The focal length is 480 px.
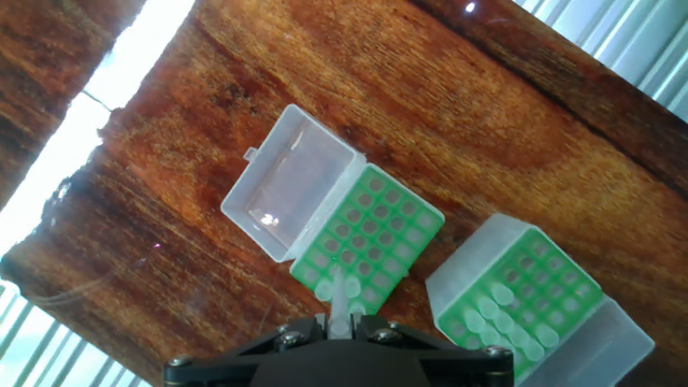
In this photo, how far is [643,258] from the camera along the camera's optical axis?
546mm

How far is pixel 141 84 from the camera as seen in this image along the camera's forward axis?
555 millimetres

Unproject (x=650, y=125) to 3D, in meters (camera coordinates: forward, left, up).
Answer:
(0.533, -0.332, 0.070)

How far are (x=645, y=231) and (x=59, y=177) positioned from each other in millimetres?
670

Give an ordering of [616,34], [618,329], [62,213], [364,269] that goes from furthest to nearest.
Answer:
1. [62,213]
2. [616,34]
3. [618,329]
4. [364,269]

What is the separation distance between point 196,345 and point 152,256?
0.118 m

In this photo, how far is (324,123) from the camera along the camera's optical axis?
0.550m

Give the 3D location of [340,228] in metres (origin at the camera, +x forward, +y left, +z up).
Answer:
(0.425, 0.006, -0.034)

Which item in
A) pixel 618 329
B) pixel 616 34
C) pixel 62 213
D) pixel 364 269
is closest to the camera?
pixel 364 269

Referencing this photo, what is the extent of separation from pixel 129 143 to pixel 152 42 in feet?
0.386

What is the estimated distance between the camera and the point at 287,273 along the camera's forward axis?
56.6 cm

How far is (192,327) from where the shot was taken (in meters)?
0.577

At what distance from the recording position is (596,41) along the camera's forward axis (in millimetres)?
530

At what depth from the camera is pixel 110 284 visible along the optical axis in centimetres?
57.7

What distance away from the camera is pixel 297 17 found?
0.540 m

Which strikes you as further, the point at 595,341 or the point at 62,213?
the point at 62,213

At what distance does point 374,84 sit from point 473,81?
10.9 cm

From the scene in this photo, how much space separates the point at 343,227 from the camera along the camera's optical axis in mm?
425

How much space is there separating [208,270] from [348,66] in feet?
0.940

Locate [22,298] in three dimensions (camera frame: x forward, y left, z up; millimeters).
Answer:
(583, 389, -131)

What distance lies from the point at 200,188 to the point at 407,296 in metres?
0.270

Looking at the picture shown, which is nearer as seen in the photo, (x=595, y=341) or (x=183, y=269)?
(x=595, y=341)
